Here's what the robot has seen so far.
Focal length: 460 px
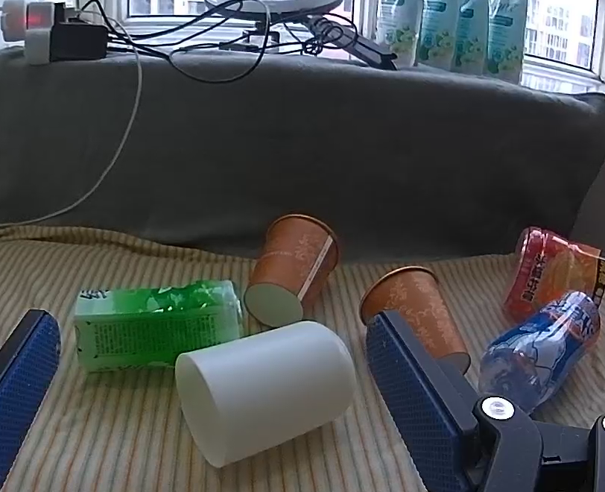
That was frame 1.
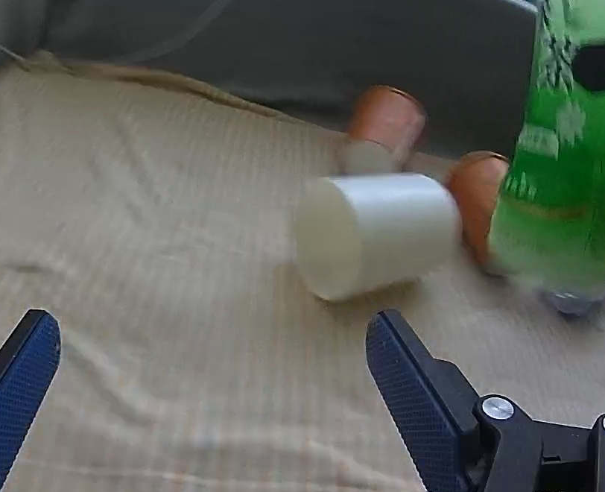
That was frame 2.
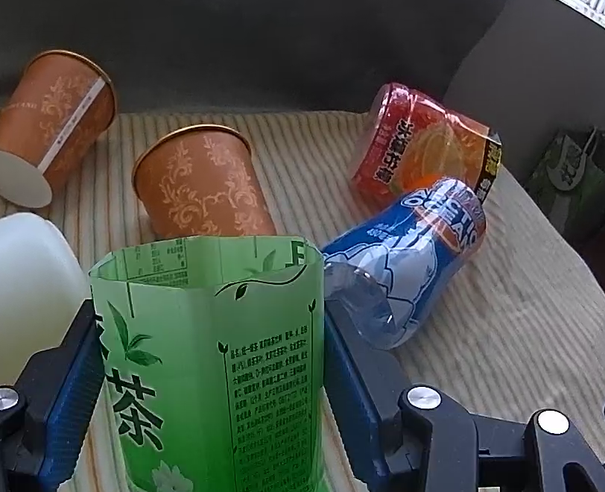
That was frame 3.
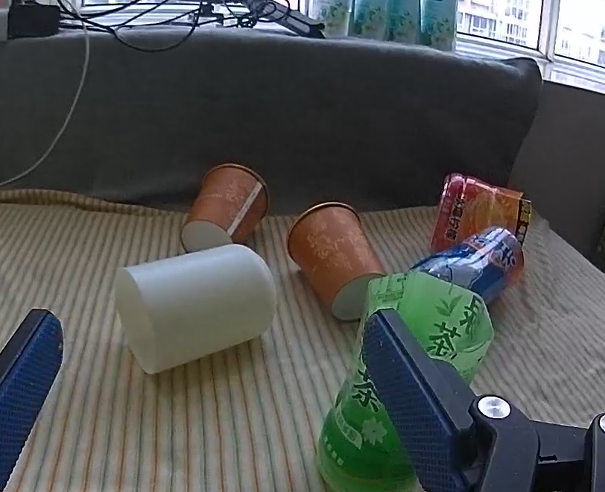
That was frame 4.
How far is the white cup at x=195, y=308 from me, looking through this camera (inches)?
About 10.8 in
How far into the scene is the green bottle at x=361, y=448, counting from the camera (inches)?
About 8.1 in
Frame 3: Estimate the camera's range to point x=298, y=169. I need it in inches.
About 13.7 in
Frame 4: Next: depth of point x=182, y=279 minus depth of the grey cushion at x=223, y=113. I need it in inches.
About -9.2 in
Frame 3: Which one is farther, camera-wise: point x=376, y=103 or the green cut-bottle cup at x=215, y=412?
Point x=376, y=103
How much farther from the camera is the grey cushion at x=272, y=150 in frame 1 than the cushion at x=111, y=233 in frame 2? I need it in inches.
8.2 in
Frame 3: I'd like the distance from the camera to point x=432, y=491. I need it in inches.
About 2.5 in
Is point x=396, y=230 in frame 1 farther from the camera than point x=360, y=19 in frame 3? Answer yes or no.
Yes
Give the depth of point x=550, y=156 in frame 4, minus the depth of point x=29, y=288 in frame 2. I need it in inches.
17.0 in
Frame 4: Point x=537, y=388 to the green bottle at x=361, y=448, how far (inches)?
About 7.4 in
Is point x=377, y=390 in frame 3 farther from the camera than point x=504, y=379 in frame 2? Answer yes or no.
No
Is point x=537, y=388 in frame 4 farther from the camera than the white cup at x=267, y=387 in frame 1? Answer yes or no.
Yes
